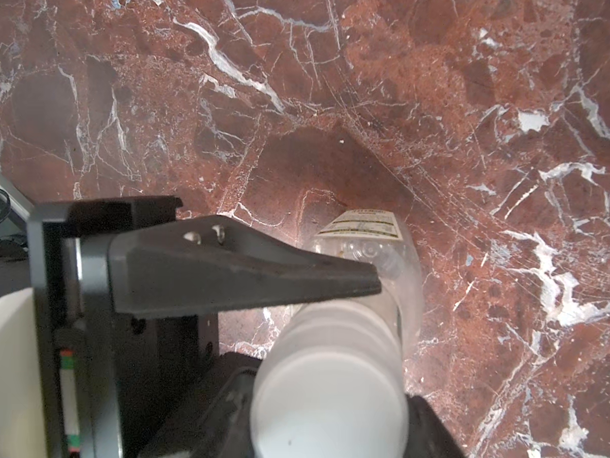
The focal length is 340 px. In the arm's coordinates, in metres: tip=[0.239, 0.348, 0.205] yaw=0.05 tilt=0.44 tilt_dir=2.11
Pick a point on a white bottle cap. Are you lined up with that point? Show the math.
White bottle cap: at (324, 412)
Going straight down, the gripper lands at: (327, 409)
Error right in the image ≈ 0.001 m
Error up in the image ≈ 0.007 m
Image right, in the arm's axes = (cos(yaw), sin(yaw)) = (cos(0.05), sin(0.05)) = (0.999, 0.050)
Image up, in the arm's axes = (-sin(yaw), cos(yaw)) = (-0.050, 0.999)
Move = error right · image right + error up · image up = 0.001 · (0.999, 0.050) + 0.007 · (-0.050, 0.999) = (0.001, 0.007) m
Target = tip + move = (0.239, 0.348) + (0.001, 0.007) = (0.240, 0.355) m
Distance to move = √(0.001² + 0.007²) = 0.007 m
Lined up (within 0.02 m)? 0.007 < 0.02, so yes
